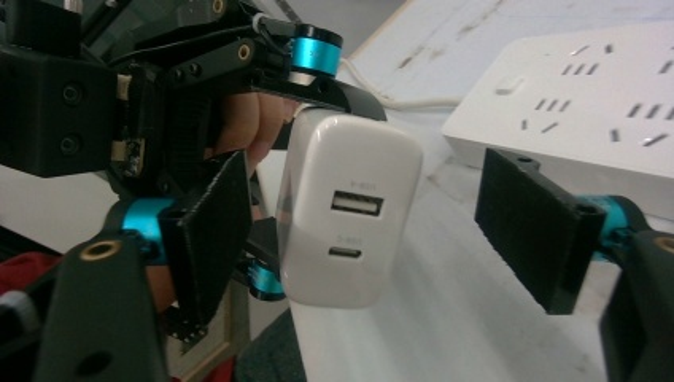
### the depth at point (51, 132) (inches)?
4.9 in.

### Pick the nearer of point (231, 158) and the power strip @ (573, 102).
Point (231, 158).

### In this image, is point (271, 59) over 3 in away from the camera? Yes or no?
Yes.

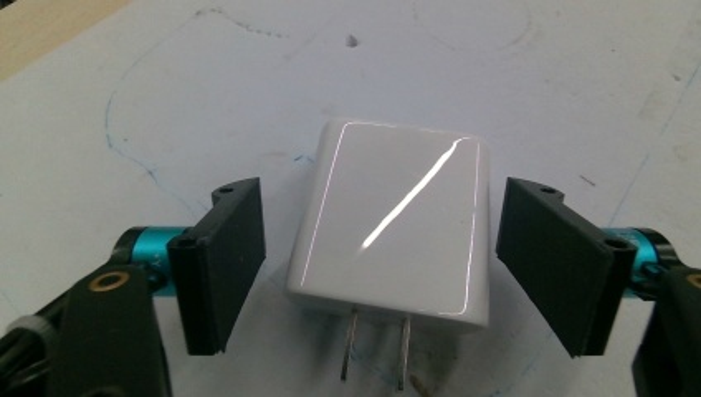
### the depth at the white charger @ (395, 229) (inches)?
3.3 in.

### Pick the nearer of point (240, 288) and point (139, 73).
Point (240, 288).

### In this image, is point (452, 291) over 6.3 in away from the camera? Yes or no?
No.

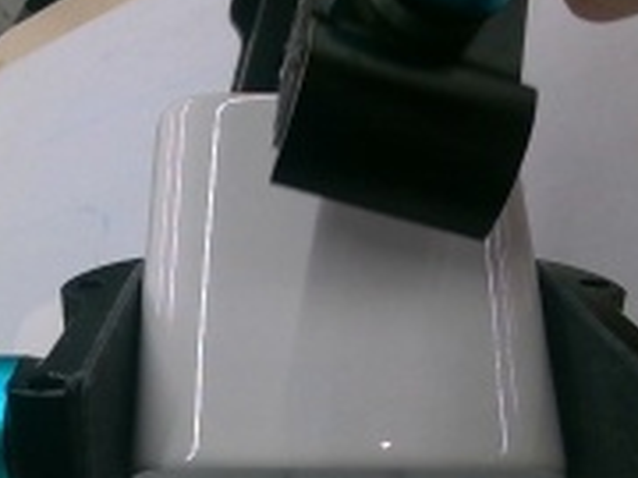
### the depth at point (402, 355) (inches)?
3.6 in.

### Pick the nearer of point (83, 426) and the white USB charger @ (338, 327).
Point (83, 426).

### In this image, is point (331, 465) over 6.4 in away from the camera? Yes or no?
No.

